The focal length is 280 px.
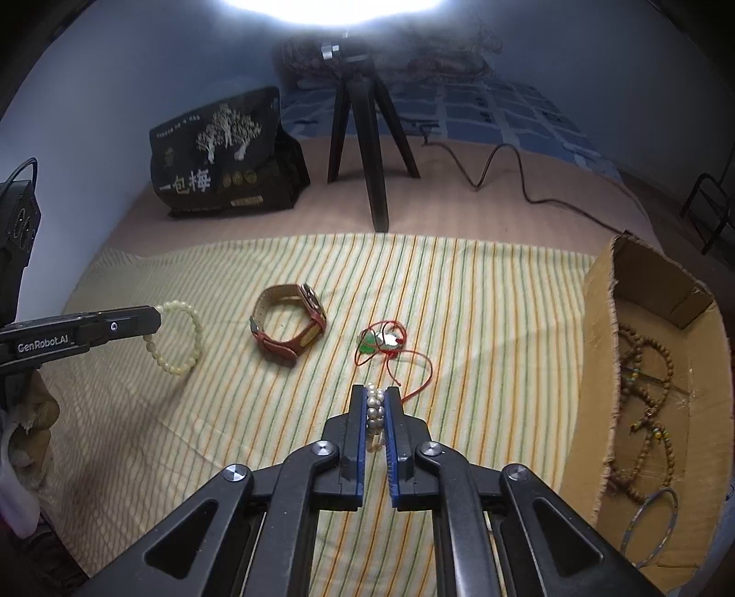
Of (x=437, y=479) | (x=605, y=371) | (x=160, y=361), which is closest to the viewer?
(x=437, y=479)

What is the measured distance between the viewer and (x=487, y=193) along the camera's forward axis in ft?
0.97

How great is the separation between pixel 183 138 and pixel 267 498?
40.5 centimetres

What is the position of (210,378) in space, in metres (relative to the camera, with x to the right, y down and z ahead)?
(-0.130, 0.048, 0.201)

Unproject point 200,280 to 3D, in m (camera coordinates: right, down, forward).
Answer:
(-0.181, -0.041, 0.262)

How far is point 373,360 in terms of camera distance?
198 mm

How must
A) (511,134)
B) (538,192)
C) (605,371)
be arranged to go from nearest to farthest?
(605,371) → (538,192) → (511,134)

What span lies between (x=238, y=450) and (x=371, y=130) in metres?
0.29

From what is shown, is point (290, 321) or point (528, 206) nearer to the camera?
point (290, 321)

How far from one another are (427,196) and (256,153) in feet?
0.66

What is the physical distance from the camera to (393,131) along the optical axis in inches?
10.44

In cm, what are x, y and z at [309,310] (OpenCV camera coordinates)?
(-4.4, -0.6, 20.5)

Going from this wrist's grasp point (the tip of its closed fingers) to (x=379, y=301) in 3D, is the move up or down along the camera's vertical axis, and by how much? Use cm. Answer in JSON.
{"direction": "up", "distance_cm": 5.0}

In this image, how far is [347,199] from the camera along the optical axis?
31.2 centimetres

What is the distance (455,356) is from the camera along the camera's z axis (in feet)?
0.63

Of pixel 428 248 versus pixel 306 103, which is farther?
pixel 306 103

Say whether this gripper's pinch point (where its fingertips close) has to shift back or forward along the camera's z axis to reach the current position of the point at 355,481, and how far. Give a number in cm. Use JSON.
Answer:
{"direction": "back", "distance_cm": 6.0}

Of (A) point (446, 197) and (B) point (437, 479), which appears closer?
(B) point (437, 479)

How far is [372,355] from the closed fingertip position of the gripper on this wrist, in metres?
0.06

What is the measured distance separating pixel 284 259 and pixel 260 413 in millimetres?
146

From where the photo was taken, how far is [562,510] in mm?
47

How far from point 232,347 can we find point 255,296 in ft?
0.17

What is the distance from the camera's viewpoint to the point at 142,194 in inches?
16.92

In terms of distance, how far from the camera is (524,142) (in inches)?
15.97

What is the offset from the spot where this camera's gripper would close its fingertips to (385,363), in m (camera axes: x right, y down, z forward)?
(0.010, -0.006, 0.066)

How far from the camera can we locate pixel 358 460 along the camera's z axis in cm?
7.7

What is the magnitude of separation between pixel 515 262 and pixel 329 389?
19.4 centimetres
